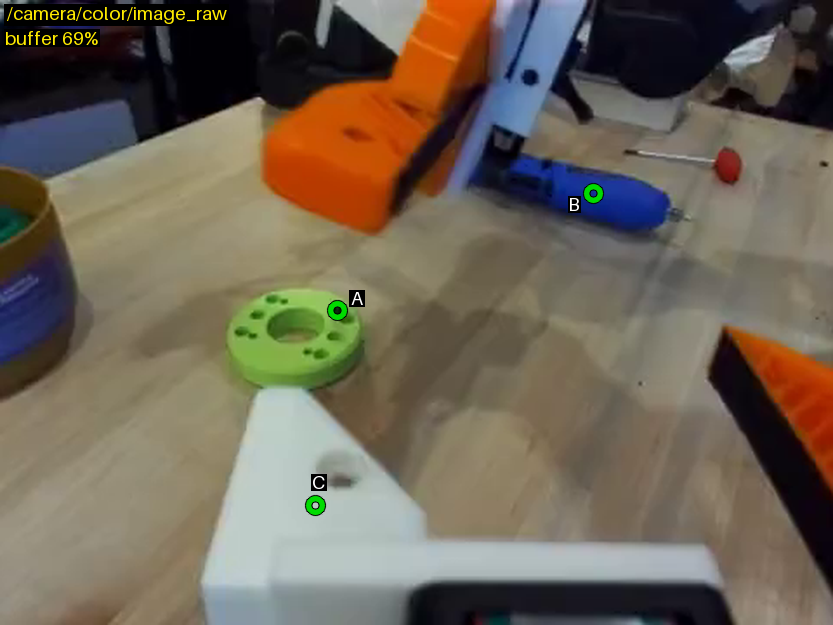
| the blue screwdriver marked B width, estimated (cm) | 4.5 |
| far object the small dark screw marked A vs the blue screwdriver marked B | blue screwdriver |
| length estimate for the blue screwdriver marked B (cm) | 15.8 |
